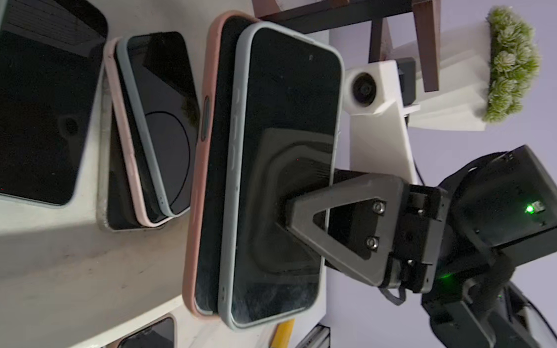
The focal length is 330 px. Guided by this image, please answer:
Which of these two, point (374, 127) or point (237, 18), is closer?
point (237, 18)

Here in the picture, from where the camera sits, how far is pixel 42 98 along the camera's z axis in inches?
8.44

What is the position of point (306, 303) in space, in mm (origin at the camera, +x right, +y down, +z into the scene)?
(15, 74, 204)

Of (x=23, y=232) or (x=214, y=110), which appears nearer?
(x=214, y=110)

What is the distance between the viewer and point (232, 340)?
438mm

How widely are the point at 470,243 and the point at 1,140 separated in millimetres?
335

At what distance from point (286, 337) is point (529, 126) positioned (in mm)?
562

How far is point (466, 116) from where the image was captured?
1.581 feet

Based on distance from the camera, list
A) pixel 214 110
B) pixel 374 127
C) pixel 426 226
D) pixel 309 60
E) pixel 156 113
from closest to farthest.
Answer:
pixel 214 110, pixel 309 60, pixel 426 226, pixel 374 127, pixel 156 113

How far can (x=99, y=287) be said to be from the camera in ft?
0.764

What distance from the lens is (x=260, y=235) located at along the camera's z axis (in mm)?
177

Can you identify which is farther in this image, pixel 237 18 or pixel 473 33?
pixel 473 33

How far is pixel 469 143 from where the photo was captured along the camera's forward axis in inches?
27.85

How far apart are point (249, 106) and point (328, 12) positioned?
12.27 inches

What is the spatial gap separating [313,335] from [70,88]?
2.387ft

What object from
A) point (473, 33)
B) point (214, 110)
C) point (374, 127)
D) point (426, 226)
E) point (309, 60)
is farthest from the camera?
point (473, 33)

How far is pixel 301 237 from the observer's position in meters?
0.185

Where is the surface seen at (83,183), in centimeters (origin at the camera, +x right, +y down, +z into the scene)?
(-15.7, 0.7, 24.9)

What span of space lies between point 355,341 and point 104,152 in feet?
2.443

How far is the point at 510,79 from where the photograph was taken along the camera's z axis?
43.0 centimetres

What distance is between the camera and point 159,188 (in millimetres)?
284

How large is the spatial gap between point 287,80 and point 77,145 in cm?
16.7

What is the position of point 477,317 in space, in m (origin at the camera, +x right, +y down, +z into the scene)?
(0.146, 0.101, 0.265)
